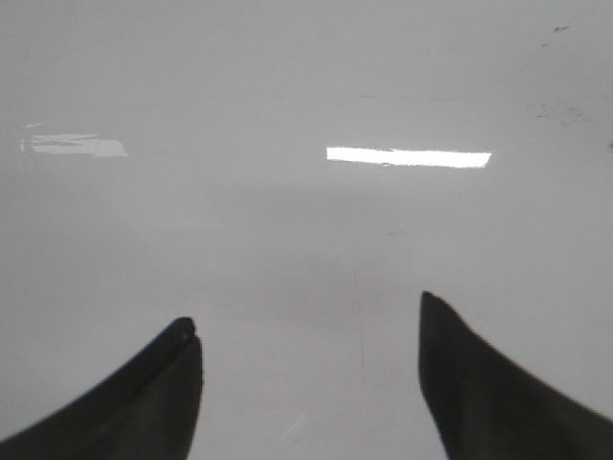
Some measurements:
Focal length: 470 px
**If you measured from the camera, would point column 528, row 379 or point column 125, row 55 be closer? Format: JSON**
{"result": "point column 528, row 379"}

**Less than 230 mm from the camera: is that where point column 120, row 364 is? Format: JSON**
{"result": false}

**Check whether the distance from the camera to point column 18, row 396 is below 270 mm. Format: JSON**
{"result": false}

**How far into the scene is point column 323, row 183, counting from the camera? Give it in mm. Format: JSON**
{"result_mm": 354}

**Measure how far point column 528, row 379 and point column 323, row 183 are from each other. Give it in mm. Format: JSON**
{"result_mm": 278}

